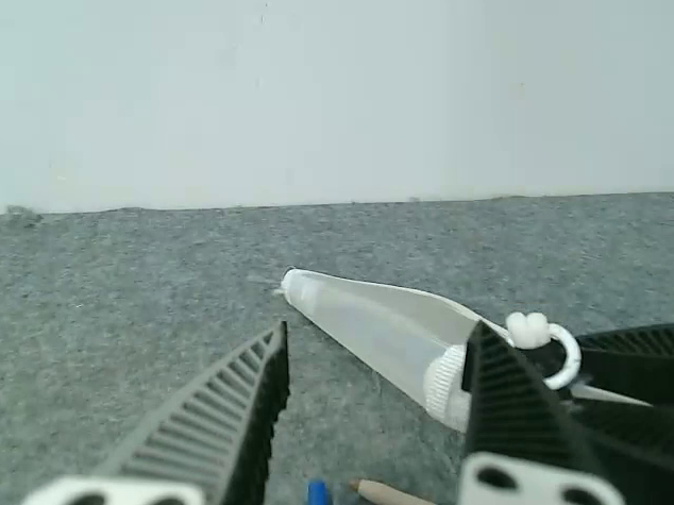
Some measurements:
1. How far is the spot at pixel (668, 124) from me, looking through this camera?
49.1 cm
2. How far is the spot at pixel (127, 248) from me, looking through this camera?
41.2 cm
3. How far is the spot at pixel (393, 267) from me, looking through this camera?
39.2 cm
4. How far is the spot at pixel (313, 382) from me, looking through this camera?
30.2 cm
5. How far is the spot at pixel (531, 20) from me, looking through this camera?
43.1 cm
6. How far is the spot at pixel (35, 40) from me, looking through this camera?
39.3 cm
